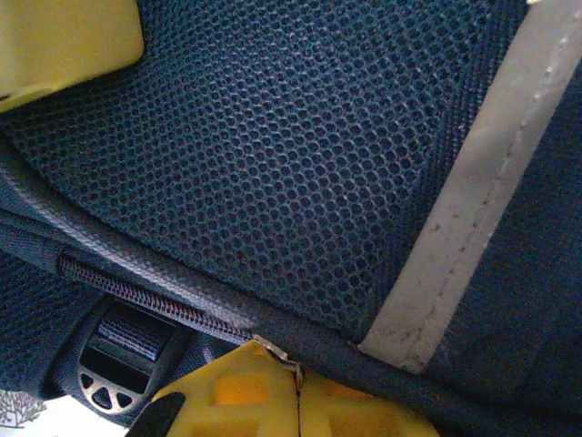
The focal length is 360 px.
**Question:** What's the camera's distance to the spot at (229, 416) in millimeters? No need to be exact.
**Answer:** 58

**Question:** Taking depth into account, what's the distance between the spot at (229, 416) and the spot at (37, 345) in millimeters? No need to be exact.
**Answer:** 104

**Question:** Calculate the distance from the spot at (44, 391) to the spot at (237, 357). I need it in millimeters. No need to be exact.
**Answer:** 95

**Question:** What's the range from the camera to the spot at (44, 391) in millimeters? No need to be exact.
**Answer:** 124

**Question:** I want to know how far the spot at (34, 118) is from the camera. I need it in millimeters. No need to be exact.
**Answer:** 86

**Question:** Is it the case that the spot at (37, 345) is closer to the camera than the spot at (237, 357)? True or false?
**Answer:** false

**Question:** What is the true 3D distance from the spot at (30, 315) to the spot at (34, 118) in millimeters? No need to be exact.
**Answer:** 78

**Question:** The spot at (305, 360) or the spot at (30, 315), which one's closer?
**Answer:** spot at (305, 360)

